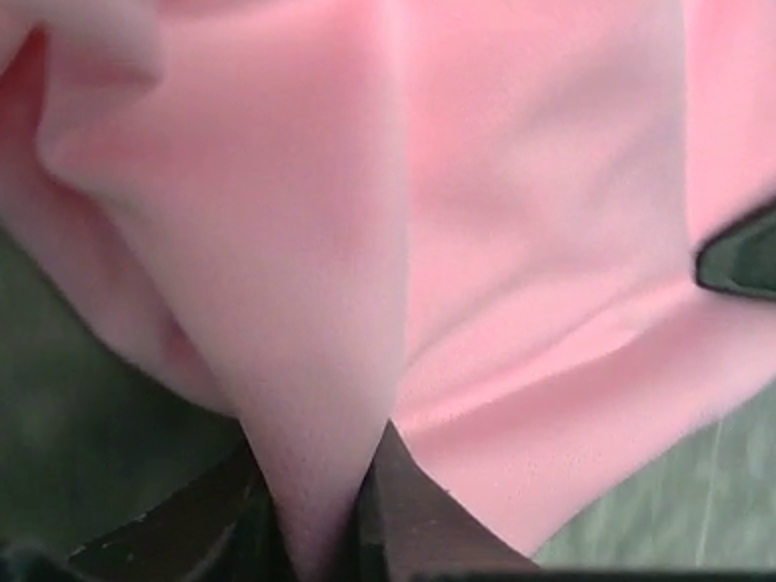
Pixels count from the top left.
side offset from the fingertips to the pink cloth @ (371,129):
0.7 cm to the right.
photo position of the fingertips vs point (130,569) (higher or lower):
Higher.
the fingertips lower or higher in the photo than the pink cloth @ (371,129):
Lower.
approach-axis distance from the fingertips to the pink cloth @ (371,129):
3.3 cm.
